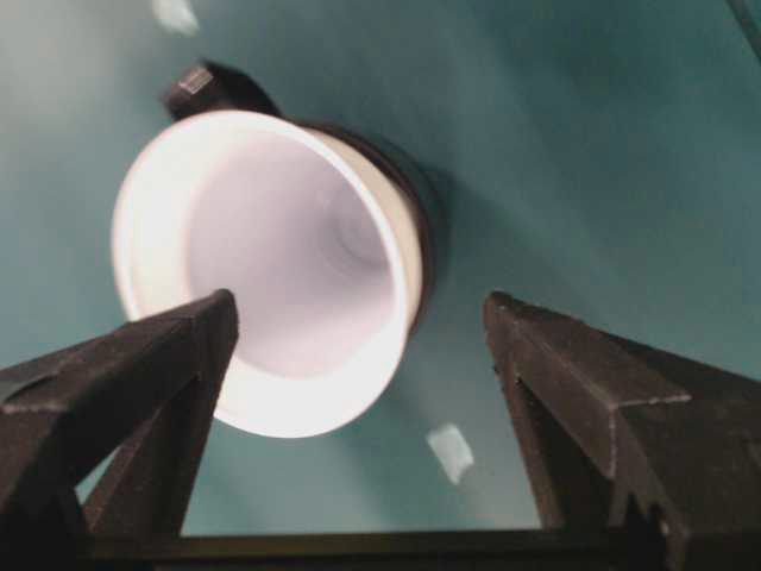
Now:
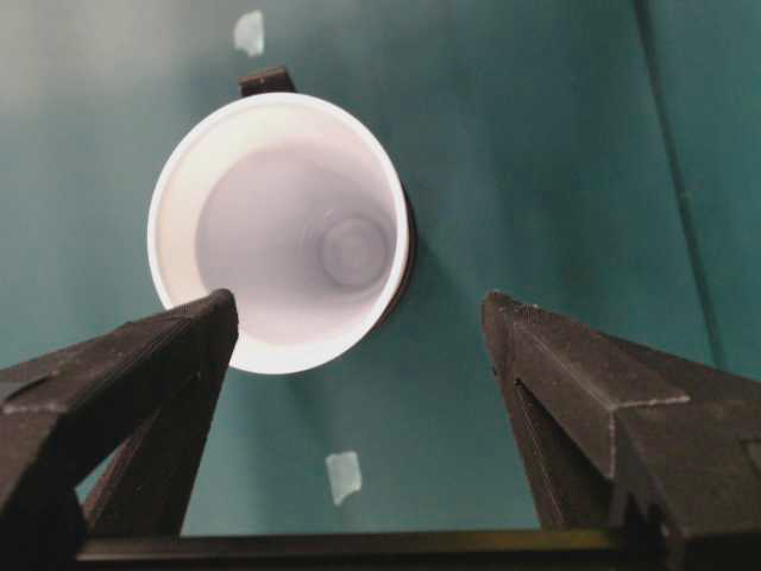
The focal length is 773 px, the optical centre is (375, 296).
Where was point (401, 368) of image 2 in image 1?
[472, 321]
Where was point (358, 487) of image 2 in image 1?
[469, 456]
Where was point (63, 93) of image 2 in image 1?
[25, 151]
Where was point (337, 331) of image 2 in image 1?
[373, 343]
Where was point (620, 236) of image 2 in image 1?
[678, 88]
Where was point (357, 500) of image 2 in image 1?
[472, 469]
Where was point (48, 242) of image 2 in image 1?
[75, 308]
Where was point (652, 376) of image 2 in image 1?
on the gripper
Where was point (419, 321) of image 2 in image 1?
[475, 266]
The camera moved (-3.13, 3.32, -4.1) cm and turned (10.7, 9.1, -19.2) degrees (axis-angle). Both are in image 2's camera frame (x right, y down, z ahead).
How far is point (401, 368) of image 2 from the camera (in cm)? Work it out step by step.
Same point in image 1: (472, 321)
Lens distortion: small
Without the rotation = (472, 321) rotated by (-10.7, -9.1, 19.2) degrees = (313, 476)
Parallax in y = 476 − 368 = 108 px
Pixels from centre = 476 − 296 = 180 px
Depth = (focal length × move down − pixels from centre × move ahead) / parallax = (773 × 3.32 − 180 × (-4.1)) / 108 = (2566.36 − (-738)) / 108 = 3304.36 / 108 = 30.6 cm
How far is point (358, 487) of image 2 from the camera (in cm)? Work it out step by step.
Same point in image 1: (469, 456)
Lens distortion: small
Without the rotation = (469, 456) rotated by (-10.7, -9.1, 19.2) degrees = (263, 615)
Parallax in y = 615 − 487 = 128 px
Pixels from centre = 615 − 296 = 319 px
Depth = (focal length × move down − pixels from centre × move ahead) / parallax = (773 × 3.32 − 319 × (-4.1)) / 128 = (2566.36 − (-1307.9)) / 128 = 3874.26 / 128 = 30.3 cm
